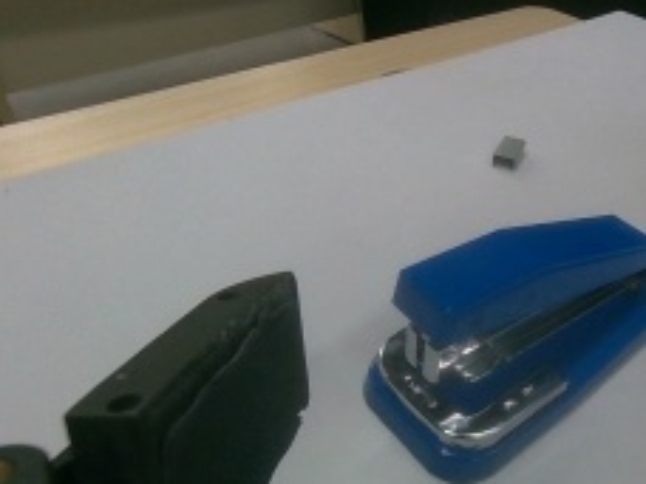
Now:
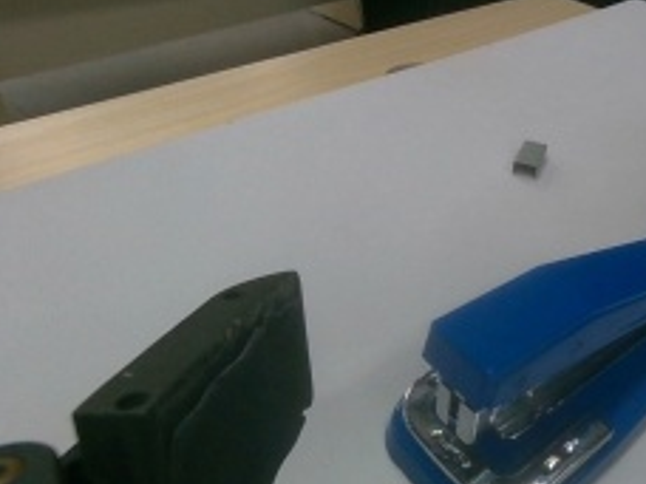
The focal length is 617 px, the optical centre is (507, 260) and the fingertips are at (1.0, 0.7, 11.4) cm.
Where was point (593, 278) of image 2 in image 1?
[548, 241]
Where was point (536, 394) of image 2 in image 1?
[496, 344]
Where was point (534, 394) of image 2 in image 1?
[493, 344]
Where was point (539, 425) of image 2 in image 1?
[499, 372]
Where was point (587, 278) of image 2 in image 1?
[542, 241]
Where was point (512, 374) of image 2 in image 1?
[469, 314]
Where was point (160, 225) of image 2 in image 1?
[162, 209]
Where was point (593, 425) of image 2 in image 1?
[549, 376]
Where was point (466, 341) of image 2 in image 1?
[428, 285]
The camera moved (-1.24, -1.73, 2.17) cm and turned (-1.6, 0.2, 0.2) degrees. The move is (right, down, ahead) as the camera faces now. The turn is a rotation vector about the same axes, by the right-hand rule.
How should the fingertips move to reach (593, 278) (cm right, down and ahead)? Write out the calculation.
In image 1: (548, 241)
Lens distortion: small
Corrected for the turn = (548, 241) rotated by (1.6, -0.2, -0.2) degrees = (546, 224)
Disparity in y = 224 - 278 = -54 px
Pixels from centre = 224 - 260 = -36 px
Depth = (focal length × move down - pixels from centre × move ahead) / disparity = (617 × (-1.73) - (-36) × 2.17) / (-54) = (-1067.41 - (-78.12)) / (-54) = -989.29 / (-54) = 18.3 cm
Right of the camera = (x - centre x) × depth / focal length = (593 - 507) × 18.3 / 617 = 2.6 cm
Down from the camera = (y - centre y) × depth / focal length = (278 - 260) × 18.3 / 617 = 0.5 cm
Offset = (right, down, depth) - fingertips = (2.6, 0.5, 18.3) - (1.0, 0.7, 11.4) = (1.6, -0.2, 6.9) cm
If I closed now, would that point be between the fingertips? no
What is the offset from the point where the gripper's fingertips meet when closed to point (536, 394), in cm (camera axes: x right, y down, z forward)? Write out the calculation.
In image 1: (496, 344)
Lens distortion: small
Corrected for the turn = (496, 344) rotated by (1.6, -0.2, -0.2) degrees = (494, 327)
Disparity in y = 327 - 394 = -67 px
Pixels from centre = 327 - 260 = 67 px
Depth = (focal length × move down - pixels from centre × move ahead) / disparity = (617 × (-1.73) - 67 × 2.17) / (-67) = (-1067.41 - 145.39) / (-67) = -1212.8 / (-67) = 18.1 cm
Right of the camera = (x - centre x) × depth / focal length = (536 - 507) × 18.1 / 617 = 0.9 cm
Down from the camera = (y - centre y) × depth / focal length = (394 - 260) × 18.1 / 617 = 3.9 cm
Offset = (right, down, depth) - fingertips = (0.9, 3.9, 18.1) - (1.0, 0.7, 11.4) = (-0.1, 3.2, 6.7) cm
If I closed now, would that point be between the fingertips? no
